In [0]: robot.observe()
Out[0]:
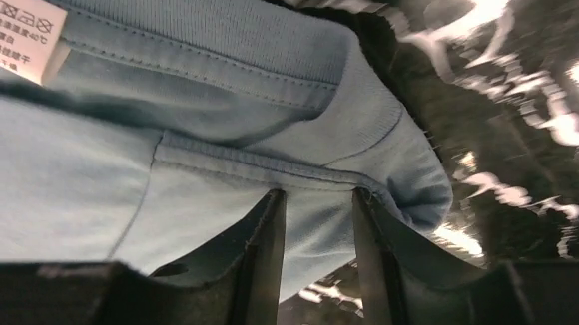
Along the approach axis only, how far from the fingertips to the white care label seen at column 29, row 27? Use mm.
10 mm
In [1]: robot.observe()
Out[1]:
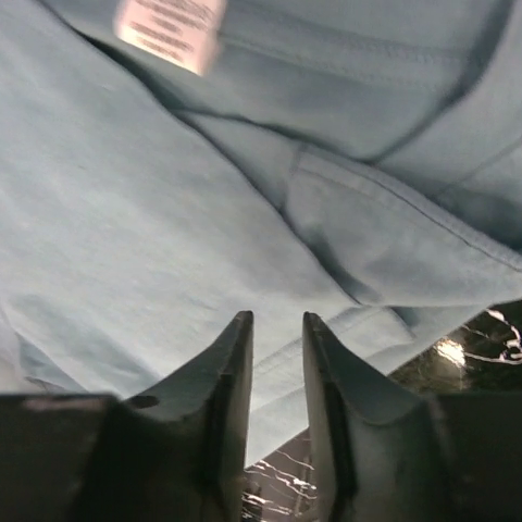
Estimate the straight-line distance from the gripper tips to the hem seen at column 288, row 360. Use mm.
68 mm
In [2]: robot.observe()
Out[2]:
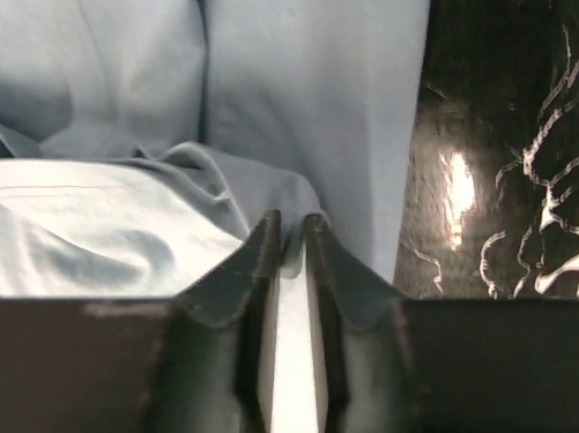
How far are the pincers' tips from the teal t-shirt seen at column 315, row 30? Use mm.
78 mm
